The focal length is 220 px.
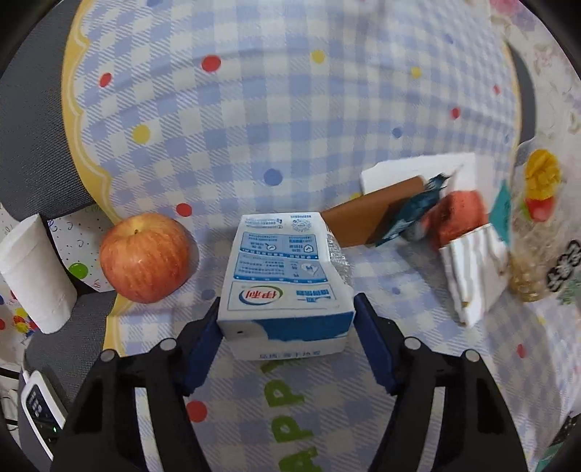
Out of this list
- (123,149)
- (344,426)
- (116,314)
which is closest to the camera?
(344,426)

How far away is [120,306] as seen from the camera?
15.6cm

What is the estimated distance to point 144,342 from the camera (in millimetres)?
135

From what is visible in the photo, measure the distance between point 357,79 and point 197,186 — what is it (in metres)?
0.155

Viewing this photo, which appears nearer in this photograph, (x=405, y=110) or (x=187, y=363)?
(x=187, y=363)

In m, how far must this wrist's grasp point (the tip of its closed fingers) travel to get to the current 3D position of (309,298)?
0.027

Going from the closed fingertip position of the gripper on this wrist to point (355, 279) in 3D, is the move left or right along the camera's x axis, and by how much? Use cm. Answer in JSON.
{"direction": "right", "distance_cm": 5.3}

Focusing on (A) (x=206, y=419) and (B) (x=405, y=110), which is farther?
(B) (x=405, y=110)

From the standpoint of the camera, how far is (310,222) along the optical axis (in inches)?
6.80

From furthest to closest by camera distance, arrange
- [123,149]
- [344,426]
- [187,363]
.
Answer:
[123,149] → [344,426] → [187,363]

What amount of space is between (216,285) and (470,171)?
0.283 meters

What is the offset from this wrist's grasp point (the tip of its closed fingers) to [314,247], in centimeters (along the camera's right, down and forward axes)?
(1.6, -3.3, 1.6)

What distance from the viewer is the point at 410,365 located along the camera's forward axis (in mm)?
63

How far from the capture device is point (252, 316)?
0.096 meters

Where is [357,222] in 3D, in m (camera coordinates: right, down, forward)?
(0.060, -0.020, 0.191)

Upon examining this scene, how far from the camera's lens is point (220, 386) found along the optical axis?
11.5 centimetres

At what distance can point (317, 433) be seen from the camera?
90mm

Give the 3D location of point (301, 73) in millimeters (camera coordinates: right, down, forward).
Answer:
(8, -116, 119)

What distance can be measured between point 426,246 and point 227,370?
0.205 meters

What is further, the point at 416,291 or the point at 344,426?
the point at 416,291

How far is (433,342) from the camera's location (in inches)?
4.93

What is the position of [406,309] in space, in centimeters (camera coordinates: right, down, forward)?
(9.0, 4.9, 15.0)

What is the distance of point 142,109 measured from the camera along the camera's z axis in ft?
0.356

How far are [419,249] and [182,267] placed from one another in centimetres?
21.5

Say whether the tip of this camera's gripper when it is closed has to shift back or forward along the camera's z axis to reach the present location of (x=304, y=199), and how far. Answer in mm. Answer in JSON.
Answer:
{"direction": "forward", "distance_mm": 58}

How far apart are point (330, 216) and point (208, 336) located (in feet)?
0.471

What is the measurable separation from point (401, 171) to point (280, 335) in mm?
192
